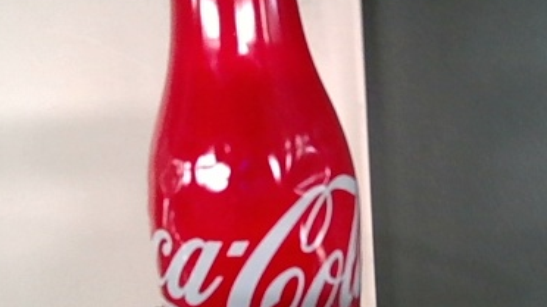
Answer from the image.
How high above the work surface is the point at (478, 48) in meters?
0.000 meters

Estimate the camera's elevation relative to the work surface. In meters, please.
0.264 meters

